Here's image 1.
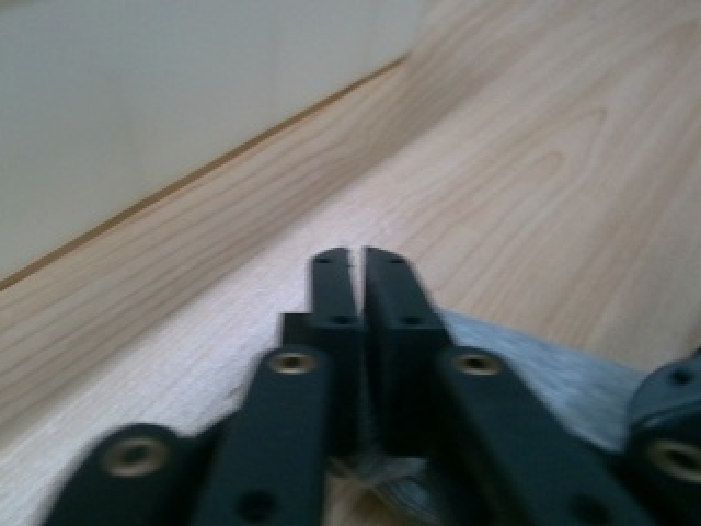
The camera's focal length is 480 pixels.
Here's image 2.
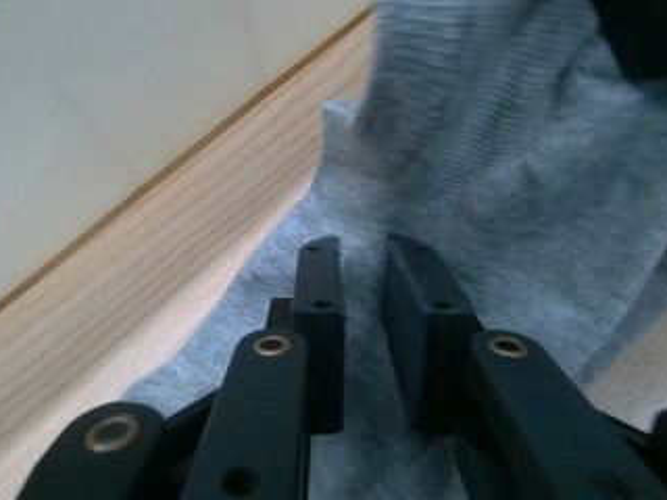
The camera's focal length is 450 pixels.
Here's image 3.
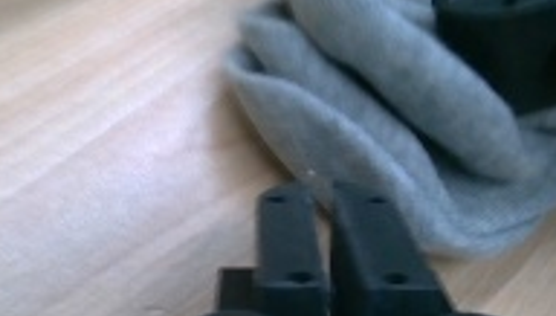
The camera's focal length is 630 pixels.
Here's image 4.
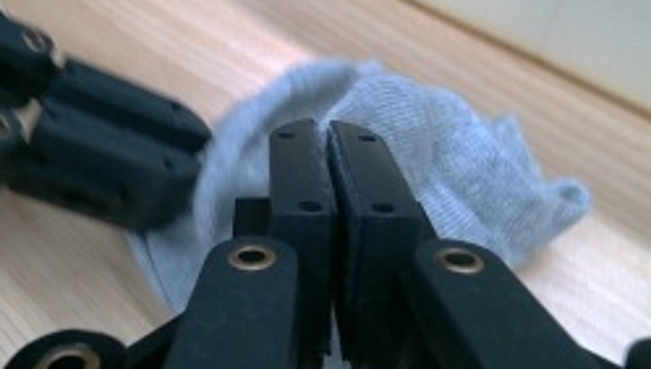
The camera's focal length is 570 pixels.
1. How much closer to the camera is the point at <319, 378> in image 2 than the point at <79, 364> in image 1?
42 mm
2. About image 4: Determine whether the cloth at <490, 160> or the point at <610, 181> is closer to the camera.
the cloth at <490, 160>
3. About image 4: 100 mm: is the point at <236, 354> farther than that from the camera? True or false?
false
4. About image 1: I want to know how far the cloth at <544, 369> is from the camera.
105 mm
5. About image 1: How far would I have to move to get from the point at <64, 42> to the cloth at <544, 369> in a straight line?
126 mm
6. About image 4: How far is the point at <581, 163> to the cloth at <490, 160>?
69 mm
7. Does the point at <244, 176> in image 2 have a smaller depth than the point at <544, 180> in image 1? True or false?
true
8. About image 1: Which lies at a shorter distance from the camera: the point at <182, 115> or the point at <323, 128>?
the point at <182, 115>
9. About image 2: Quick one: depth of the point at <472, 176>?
110 mm
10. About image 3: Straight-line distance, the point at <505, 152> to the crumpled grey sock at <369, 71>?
28 mm
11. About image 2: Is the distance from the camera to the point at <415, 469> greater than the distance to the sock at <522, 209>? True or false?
false
